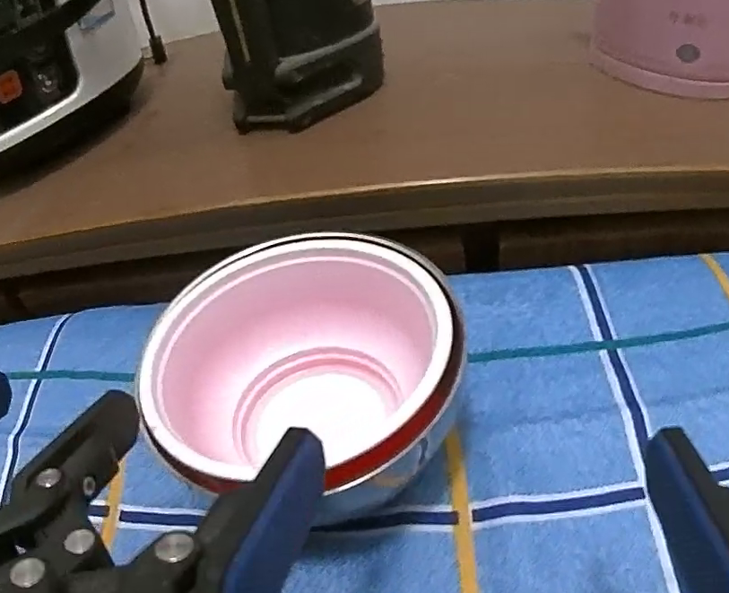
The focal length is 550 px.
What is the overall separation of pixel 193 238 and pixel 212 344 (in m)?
0.10

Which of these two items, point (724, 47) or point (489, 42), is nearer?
point (724, 47)

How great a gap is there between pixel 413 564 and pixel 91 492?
12.1 cm

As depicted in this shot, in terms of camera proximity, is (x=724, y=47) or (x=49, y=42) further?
(x=49, y=42)

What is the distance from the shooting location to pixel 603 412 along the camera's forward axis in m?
0.22

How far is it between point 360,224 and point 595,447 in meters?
0.17

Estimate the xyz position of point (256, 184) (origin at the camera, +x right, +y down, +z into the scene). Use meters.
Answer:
(-0.064, -0.063, 0.309)

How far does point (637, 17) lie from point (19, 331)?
48.1 cm

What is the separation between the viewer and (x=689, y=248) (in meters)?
0.30

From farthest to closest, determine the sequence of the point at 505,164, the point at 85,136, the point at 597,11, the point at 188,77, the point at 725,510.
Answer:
the point at 188,77
the point at 85,136
the point at 597,11
the point at 505,164
the point at 725,510

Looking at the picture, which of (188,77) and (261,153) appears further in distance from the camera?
(188,77)

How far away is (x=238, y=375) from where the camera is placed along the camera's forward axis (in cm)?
23.9

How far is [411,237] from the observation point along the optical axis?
0.31 m

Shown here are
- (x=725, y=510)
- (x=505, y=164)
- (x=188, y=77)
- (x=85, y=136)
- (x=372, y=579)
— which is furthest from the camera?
(x=188, y=77)

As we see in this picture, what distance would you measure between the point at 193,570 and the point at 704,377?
0.761 ft

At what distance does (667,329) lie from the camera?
0.24m

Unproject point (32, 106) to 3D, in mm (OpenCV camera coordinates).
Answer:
(-262, -139, 348)

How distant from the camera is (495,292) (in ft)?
0.93

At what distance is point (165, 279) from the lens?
33.8 cm

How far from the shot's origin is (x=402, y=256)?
220 millimetres

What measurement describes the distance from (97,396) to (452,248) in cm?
21.9

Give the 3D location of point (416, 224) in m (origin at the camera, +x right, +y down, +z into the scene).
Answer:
(0.028, -0.039, 0.299)

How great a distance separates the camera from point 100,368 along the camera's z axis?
286mm
